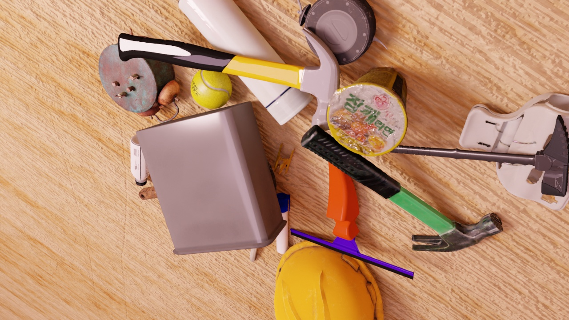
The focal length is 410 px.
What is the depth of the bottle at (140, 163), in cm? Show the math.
Endpoints: (131, 137), (144, 184)
True size ≈ 10.0 cm
Apparent size = √((144 - 131)² + (184 - 137)²) = 49 px
Distance from the camera = focal length · true size / apparent size = 410 · 10.0 / 49 = 83.7 cm
